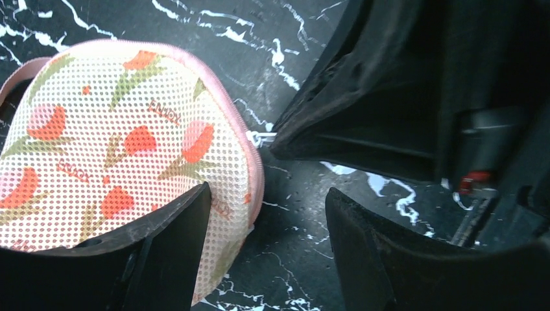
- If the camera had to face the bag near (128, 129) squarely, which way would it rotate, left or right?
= left
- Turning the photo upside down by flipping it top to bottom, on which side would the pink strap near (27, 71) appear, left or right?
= left
